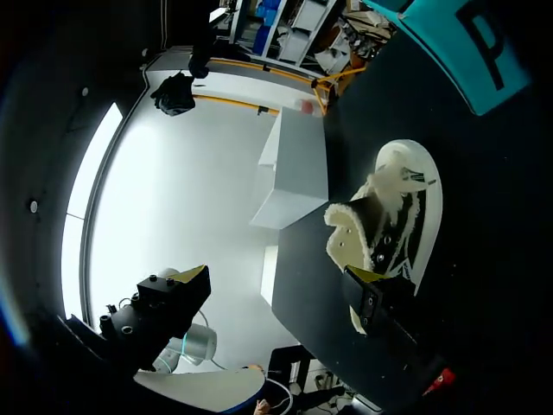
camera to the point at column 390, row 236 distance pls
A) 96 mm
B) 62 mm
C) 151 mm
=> C
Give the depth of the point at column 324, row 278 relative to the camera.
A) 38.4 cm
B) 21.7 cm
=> A
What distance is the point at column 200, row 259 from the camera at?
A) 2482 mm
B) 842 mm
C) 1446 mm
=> C
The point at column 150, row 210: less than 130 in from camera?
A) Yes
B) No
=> A
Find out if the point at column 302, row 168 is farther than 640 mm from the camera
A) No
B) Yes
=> A
